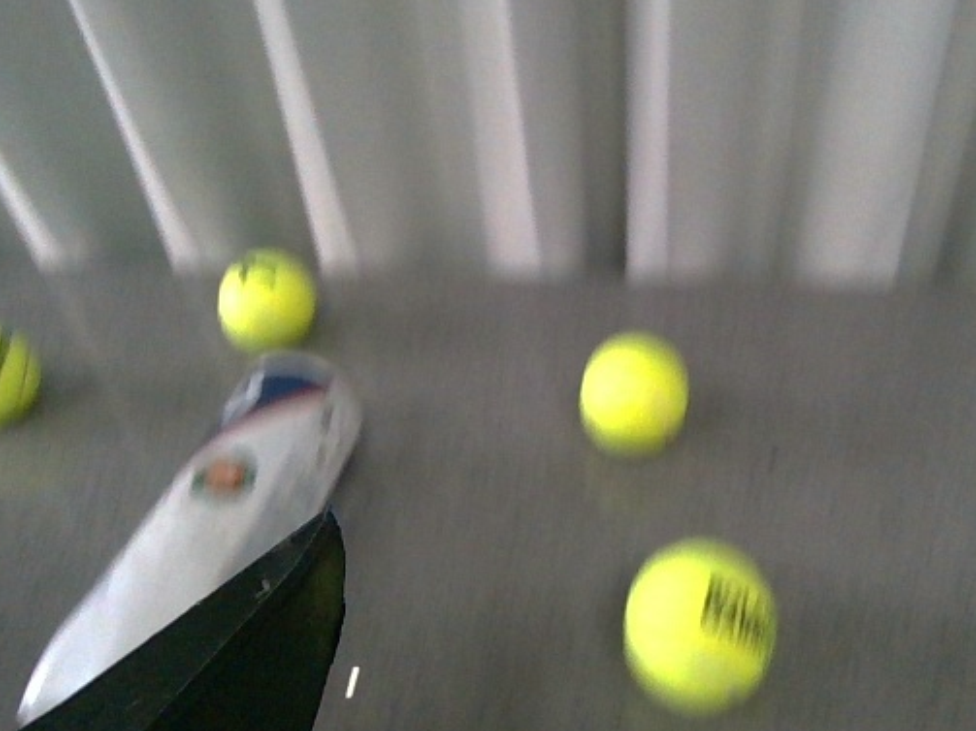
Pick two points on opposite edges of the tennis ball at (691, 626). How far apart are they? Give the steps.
True size ≈ 6.5 cm
Opposite edges: (625, 626), (775, 626)
Size in the image = 775 − 625 = 150 px
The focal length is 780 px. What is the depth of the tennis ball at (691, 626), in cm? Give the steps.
Depth = focal length × true size / size in the image = 780 × 6.5 / 150 = 33.8 cm
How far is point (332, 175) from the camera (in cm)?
64.4
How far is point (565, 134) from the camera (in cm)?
62.9
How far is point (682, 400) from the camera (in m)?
0.485
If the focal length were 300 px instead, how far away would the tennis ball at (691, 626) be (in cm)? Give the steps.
Depth = focal length × true size / size in the image = 300 × 6.5 / 150 = 13.0 cm
